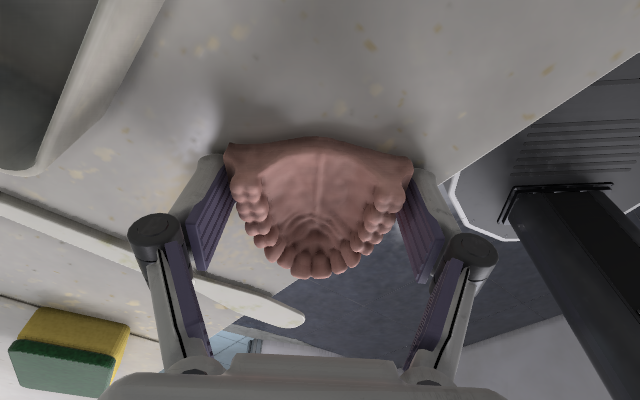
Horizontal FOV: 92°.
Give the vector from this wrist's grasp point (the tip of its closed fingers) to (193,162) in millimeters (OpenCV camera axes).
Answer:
(-55, -14, 1)

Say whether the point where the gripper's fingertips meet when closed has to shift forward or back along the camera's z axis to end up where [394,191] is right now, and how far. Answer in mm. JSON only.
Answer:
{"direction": "back", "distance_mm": 22}

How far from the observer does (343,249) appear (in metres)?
0.14

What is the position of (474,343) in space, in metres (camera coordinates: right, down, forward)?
(1.002, 0.931, 2.018)

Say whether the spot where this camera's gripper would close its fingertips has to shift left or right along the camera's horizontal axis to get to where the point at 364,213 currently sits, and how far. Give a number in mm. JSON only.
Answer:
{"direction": "right", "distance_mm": 19}

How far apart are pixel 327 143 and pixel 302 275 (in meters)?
0.06

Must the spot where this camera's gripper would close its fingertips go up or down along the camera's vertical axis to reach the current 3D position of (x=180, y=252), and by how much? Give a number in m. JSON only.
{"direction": "down", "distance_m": 0.018}

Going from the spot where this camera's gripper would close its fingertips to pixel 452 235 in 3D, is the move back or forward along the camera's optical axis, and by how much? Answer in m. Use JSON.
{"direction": "back", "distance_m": 0.031}

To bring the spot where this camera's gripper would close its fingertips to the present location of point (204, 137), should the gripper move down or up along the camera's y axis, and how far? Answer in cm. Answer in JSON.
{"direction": "up", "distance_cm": 2.3}

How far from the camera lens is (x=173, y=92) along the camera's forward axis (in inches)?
4.55

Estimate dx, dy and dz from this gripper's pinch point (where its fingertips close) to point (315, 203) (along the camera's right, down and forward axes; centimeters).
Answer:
(-0.1, 0.4, 0.0)

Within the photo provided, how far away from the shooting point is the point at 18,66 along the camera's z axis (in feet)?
0.35

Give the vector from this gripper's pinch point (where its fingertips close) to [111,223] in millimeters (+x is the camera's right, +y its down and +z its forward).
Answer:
(-110, 15, 29)

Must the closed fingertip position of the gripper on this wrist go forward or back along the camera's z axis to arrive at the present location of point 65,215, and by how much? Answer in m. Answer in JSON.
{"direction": "forward", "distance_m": 0.026}

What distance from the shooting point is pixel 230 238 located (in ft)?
0.57

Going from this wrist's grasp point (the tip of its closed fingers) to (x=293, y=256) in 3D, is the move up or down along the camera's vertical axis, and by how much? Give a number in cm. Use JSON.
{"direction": "down", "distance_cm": 2.9}

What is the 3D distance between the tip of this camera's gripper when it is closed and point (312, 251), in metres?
0.03

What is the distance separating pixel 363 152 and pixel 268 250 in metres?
0.06

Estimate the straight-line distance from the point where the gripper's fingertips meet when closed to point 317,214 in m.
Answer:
0.01

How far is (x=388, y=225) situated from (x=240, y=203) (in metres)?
0.06
